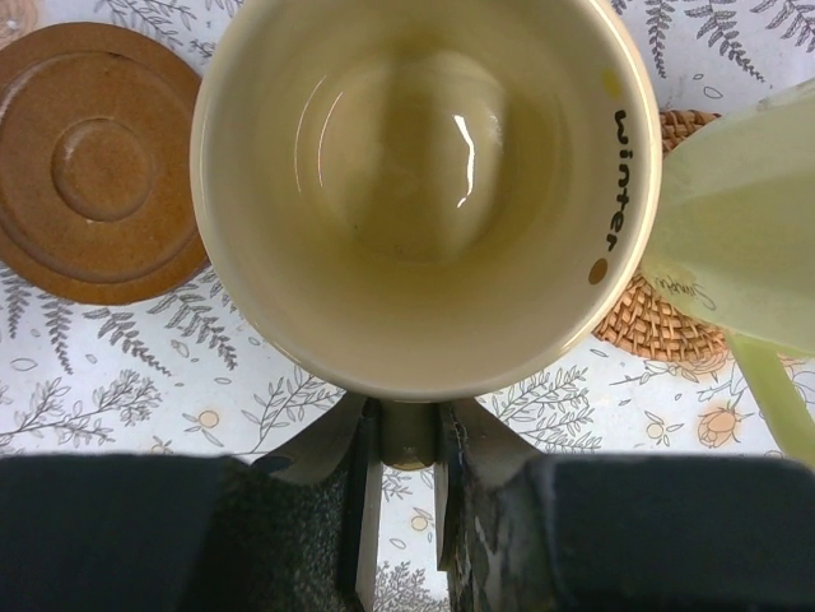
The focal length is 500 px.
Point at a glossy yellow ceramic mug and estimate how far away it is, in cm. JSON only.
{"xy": [425, 175], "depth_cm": 14.1}
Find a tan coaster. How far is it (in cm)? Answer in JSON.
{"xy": [97, 101], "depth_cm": 19.4}
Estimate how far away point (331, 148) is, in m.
0.13
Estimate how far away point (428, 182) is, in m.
0.14
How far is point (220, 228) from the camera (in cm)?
8.8
